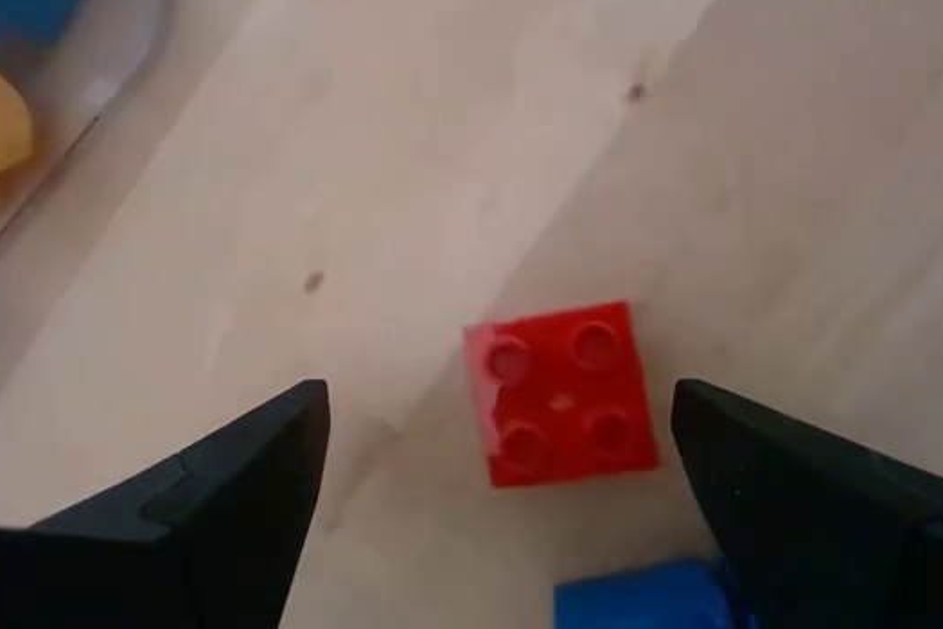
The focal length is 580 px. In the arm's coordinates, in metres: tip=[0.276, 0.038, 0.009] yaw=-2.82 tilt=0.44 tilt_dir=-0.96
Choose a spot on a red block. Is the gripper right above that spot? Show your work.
Red block: pixel (555, 365)
Where the gripper would land: (497, 411)
Gap right in the picture ~ 0.011 m
Gap up in the picture ~ 0.009 m
Picture right, in the arm's axes = (cos(yaw), sin(yaw)) = (cos(-2.82), sin(-2.82)) = (-0.949, -0.316)
Picture up, in the arm's axes = (-sin(yaw), cos(yaw)) = (0.316, -0.949)
Move = gap right * picture right + gap up * picture up = 0.011 * (-0.949, -0.316) + 0.009 * (0.316, -0.949) = (-0.008, -0.012) m
New position = tip + move = (0.276, 0.038) + (-0.008, -0.012) = (0.268, 0.026) m
Distance to move = sqrt((-0.008)**2 + (-0.012)**2) = 0.014 m
Lined up (within 0.02 m)? 0.014 < 0.02, so yes
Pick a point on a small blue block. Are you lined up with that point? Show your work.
Small blue block: pixel (667, 595)
Where the gripper would land: (497, 411)
Gap right in the picture ~ 0.032 m
Gap up in the picture ~ -0.037 m
Picture right, in the arm's axes = (cos(yaw), sin(yaw)) = (cos(-2.82), sin(-2.82)) = (-0.949, -0.316)
Picture up, in the arm's axes = (-sin(yaw), cos(yaw)) = (0.316, -0.949)
Move = gap right * picture right + gap up * picture up = 0.032 * (-0.949, -0.316) + (-0.037) * (0.316, -0.949) = (-0.042, 0.025) m
New position = tip + move = (0.276, 0.038) + (-0.042, 0.025) = (0.234, 0.063) m
Distance to move = sqrt((-0.042)**2 + 0.025**2) = 0.049 m
Lined up (within 0.02 m)? 0.049 >= 0.02, so no
